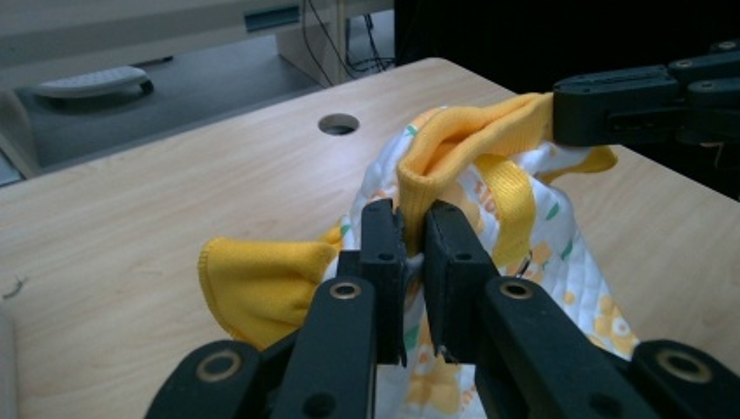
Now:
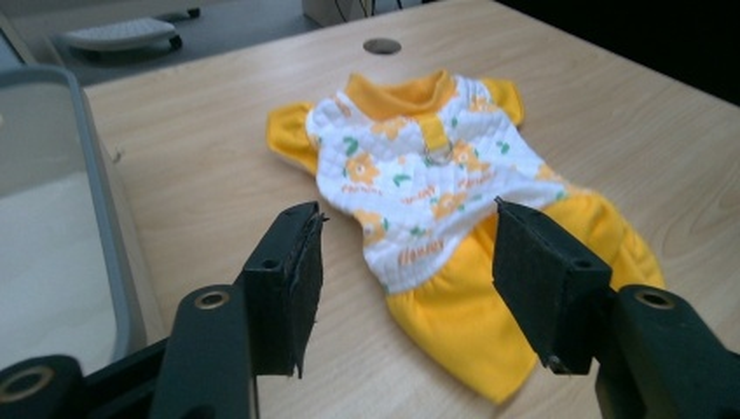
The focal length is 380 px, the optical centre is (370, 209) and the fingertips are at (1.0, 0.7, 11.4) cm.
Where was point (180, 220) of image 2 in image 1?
[80, 380]
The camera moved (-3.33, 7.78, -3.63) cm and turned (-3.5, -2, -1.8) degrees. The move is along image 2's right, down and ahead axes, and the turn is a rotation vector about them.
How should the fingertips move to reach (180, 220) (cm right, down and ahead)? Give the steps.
Same point in image 1: (80, 380)
Lens distortion: small
Corrected for the turn = (80, 380) rotated by (3.5, 2, 1.8) degrees = (102, 340)
Parallax in y = 340 − 220 = 120 px
Pixels from centre = 340 − 209 = 131 px
Depth = (focal length × move down − pixels from centre × move ahead) ÷ parallax = (380 × 7.78 − 131 × (-3.63)) ÷ 120 = (2956.4 − (-475.53)) ÷ 120 = 3431.93 ÷ 120 = 28.6 cm
Right of the camera = (x − centre x) × depth ÷ focal length = (180 − 370) × 28.6 ÷ 380 = -14.3 cm
Down from the camera = (y − centre y) × depth ÷ focal length = (220 − 209) × 28.6 ÷ 380 = 0.8 cm
From the fingertips = (right, down, depth) − fingertips = (-14.3, 0.8, 28.6) − (1.0, 0.7, 11.4) = (-15.3, 0.1, 17.2) cm
If I closed now, would that point be between the fingertips? no
